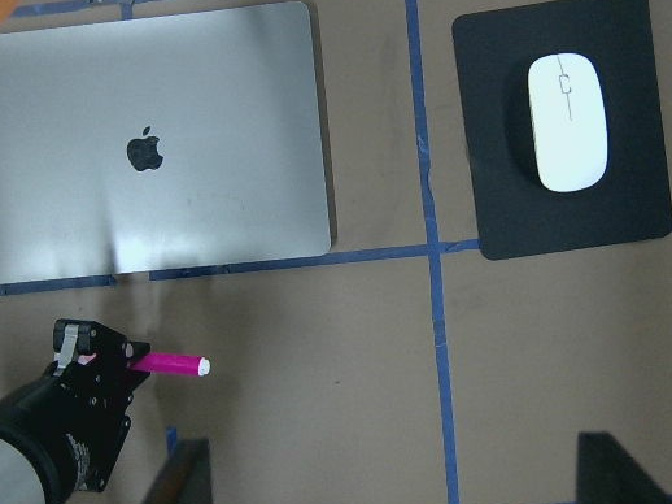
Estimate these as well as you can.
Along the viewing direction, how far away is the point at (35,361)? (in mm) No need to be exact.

Approximately 535 mm.

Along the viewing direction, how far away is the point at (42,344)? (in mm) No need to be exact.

Approximately 534 mm.

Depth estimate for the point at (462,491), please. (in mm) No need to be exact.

Approximately 530 mm.

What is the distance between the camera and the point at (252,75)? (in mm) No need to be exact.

Approximately 499 mm.

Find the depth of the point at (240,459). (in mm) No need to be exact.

Approximately 536 mm.

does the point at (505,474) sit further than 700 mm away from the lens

No.

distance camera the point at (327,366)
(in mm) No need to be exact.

Approximately 524 mm.

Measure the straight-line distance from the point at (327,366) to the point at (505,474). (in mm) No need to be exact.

Approximately 181 mm.

